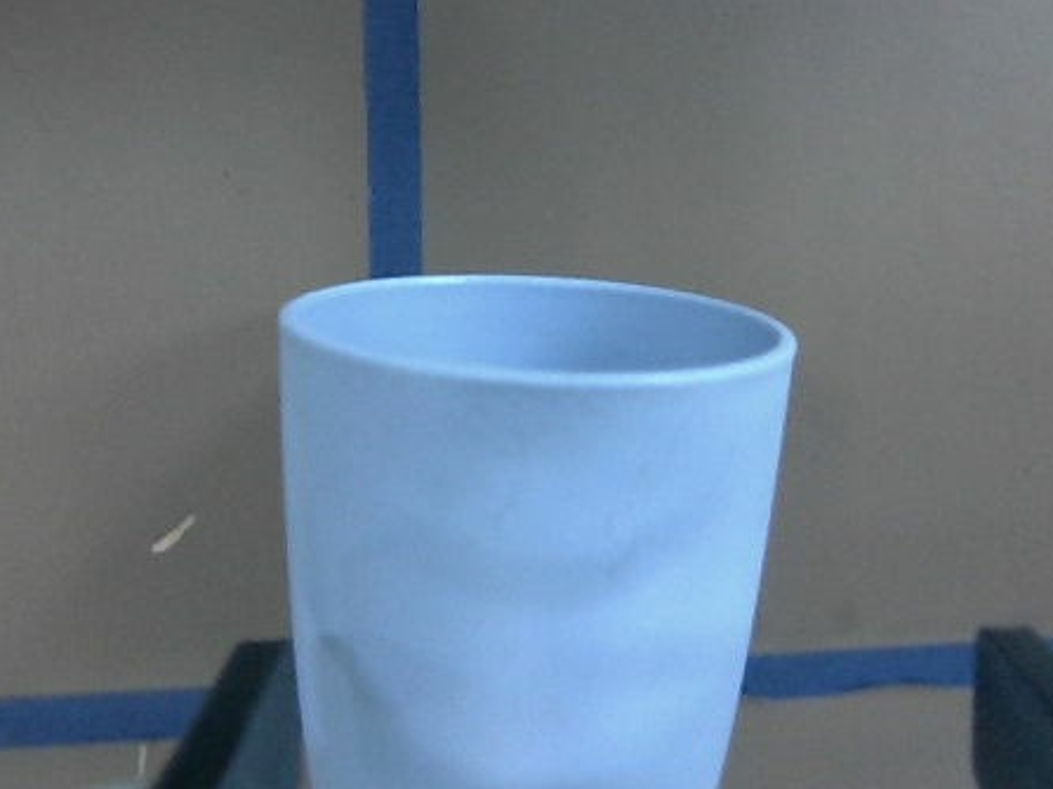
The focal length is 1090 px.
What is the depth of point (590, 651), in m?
0.148
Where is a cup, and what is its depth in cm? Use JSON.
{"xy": [533, 460], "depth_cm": 14.1}
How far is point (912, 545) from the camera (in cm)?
23.2
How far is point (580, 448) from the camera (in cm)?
14.2
